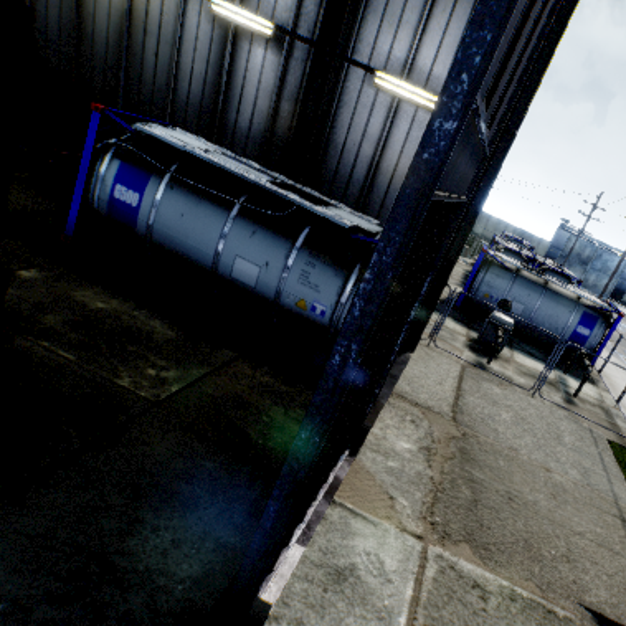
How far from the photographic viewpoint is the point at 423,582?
6375 mm

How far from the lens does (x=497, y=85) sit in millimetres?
4813

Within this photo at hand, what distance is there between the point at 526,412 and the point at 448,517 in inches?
259

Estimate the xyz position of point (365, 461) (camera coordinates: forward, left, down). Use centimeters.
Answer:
(851, -90, 245)

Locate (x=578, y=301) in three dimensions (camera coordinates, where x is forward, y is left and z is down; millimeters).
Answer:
(22453, -12079, -528)

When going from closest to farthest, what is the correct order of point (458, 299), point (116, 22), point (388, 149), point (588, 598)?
point (588, 598), point (388, 149), point (116, 22), point (458, 299)

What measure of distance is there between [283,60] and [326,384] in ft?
37.4

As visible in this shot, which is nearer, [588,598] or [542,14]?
[542,14]

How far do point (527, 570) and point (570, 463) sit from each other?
4.90 metres

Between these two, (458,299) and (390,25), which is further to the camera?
(458,299)

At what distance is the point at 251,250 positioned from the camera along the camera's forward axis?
11293 millimetres

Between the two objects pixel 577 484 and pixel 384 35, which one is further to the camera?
pixel 384 35

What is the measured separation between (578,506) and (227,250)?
8.79 m

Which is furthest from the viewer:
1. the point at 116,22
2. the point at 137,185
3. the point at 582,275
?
the point at 582,275

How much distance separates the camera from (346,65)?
41.9ft

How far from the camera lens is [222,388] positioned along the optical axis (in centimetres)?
913

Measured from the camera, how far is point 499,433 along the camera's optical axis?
37.4 ft

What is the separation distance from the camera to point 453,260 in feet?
44.2

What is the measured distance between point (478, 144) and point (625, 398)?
19.4m

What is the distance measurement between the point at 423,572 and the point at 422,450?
3.13 metres

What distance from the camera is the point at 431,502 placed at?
316 inches

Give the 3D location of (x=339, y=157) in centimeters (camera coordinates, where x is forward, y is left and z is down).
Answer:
(1370, -76, -392)

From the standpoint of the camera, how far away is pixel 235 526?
6.32 metres
